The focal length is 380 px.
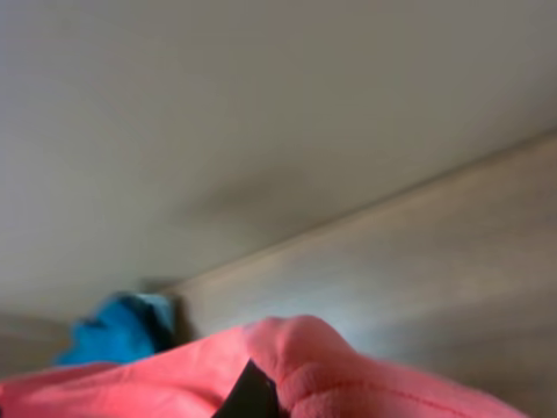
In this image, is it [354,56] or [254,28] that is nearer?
[254,28]

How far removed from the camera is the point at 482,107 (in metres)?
0.39

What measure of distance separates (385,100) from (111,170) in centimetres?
31.1

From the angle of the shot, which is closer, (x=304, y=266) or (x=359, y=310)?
(x=359, y=310)

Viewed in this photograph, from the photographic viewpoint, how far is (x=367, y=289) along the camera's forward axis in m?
0.56

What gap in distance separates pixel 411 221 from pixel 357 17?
34.7cm

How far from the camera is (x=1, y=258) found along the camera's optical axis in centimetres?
60.2

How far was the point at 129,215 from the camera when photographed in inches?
20.58

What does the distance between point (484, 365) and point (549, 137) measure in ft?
0.98

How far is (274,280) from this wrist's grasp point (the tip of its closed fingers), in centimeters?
60.2

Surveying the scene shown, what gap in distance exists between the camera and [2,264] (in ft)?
2.04

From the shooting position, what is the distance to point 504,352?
42.2 cm

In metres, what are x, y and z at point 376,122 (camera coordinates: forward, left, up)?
(0.401, -0.106, 0.093)

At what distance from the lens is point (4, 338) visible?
0.89 meters

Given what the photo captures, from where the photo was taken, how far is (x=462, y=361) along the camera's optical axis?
446 millimetres

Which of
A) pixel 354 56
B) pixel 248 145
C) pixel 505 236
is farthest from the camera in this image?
pixel 505 236

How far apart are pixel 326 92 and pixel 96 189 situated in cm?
30.1

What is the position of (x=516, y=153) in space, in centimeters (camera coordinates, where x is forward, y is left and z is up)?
(48.7, -32.2, 7.4)

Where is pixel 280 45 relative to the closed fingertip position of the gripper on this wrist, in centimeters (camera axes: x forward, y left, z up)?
(21.8, 0.3, 17.0)

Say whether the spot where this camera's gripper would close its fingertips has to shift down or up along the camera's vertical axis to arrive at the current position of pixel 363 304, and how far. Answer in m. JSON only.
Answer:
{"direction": "down", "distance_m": 0.109}

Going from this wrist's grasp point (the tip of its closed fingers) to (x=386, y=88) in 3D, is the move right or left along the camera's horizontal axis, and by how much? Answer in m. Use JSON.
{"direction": "right", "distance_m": 0.101}

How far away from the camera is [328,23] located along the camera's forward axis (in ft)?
0.97

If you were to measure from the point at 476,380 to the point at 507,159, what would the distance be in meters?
0.29

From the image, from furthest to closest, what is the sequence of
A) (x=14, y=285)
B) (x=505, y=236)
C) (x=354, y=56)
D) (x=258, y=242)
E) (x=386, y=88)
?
(x=14, y=285)
(x=258, y=242)
(x=505, y=236)
(x=386, y=88)
(x=354, y=56)

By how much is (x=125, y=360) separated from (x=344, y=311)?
0.41m

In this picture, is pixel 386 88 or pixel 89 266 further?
pixel 89 266

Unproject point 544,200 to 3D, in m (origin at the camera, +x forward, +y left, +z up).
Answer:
(0.457, -0.339, 0.011)
